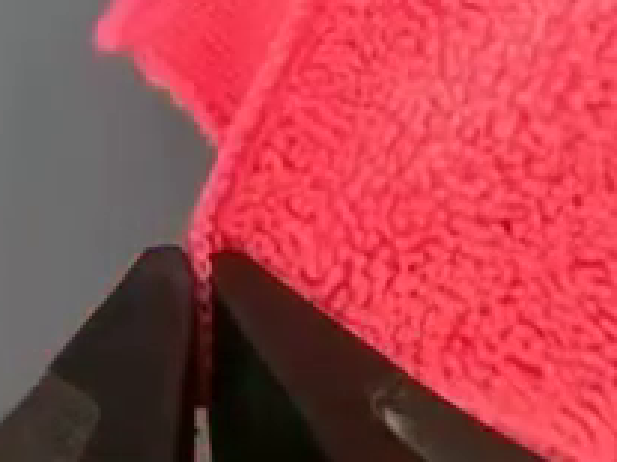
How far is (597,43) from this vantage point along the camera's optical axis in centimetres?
12.8

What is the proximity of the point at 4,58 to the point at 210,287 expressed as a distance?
73 mm

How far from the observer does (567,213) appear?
12.9 cm

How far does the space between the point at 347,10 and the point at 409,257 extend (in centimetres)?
3.4

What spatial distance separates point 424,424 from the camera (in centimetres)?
7.1

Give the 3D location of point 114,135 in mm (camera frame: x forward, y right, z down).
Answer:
(145, -30, -15)

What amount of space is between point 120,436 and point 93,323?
0.068 ft

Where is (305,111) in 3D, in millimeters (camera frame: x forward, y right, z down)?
(132, -1, -16)

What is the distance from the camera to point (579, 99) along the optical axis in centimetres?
12.8

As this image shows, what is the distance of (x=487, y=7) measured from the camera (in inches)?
5.13

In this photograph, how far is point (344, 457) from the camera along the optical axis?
0.217 feet

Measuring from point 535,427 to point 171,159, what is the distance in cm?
6.0

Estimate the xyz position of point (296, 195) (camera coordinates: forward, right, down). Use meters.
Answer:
(0.131, -0.002, -0.005)

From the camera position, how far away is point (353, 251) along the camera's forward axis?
130 mm

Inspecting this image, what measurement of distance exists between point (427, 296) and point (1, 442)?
0.246 feet

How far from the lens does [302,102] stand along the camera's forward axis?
5.20 inches

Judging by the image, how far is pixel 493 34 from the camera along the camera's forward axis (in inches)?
5.13
